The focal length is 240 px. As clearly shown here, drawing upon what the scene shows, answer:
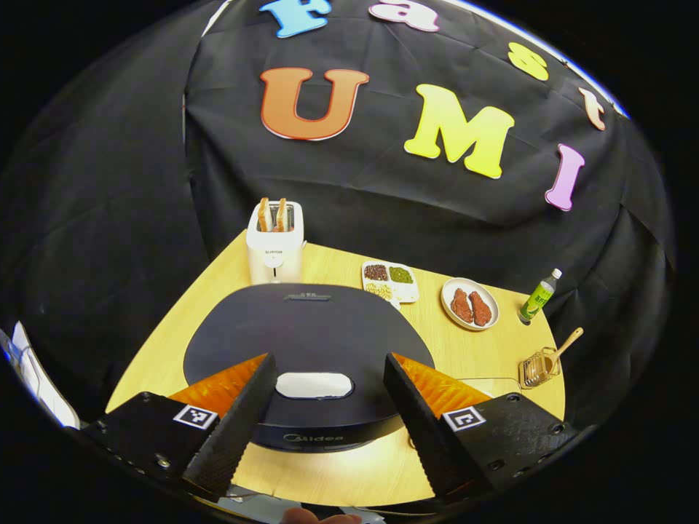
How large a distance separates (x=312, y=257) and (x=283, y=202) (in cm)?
19.7

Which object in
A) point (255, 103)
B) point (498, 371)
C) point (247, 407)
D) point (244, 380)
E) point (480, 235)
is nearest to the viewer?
point (247, 407)

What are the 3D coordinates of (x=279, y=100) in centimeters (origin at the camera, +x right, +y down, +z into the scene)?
(-19.2, -53.1, 49.4)

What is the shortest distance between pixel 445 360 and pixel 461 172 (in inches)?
23.63

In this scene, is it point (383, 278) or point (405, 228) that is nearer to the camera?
point (383, 278)

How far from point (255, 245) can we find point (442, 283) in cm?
52.0

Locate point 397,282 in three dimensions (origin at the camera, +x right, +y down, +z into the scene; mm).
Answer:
(126, 59, 602)

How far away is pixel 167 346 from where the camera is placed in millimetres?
322

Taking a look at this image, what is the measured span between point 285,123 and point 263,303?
1.946 ft

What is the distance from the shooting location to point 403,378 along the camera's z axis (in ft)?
0.37

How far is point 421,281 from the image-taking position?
642 mm

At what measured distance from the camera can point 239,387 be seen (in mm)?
95

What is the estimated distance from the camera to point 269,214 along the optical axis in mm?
495

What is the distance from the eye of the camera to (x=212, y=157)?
593 millimetres

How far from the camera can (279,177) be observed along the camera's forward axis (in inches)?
25.51

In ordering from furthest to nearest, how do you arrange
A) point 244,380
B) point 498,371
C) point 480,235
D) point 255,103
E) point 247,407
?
point 480,235, point 255,103, point 498,371, point 244,380, point 247,407

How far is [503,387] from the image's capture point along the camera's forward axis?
0.38 meters

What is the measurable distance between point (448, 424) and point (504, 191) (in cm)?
81.0

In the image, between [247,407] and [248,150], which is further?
[248,150]

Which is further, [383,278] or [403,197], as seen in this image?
[403,197]

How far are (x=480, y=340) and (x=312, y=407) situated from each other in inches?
20.53

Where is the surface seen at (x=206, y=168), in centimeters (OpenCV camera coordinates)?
(-47.6, -36.3, 61.6)

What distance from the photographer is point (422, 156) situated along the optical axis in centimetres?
59.9
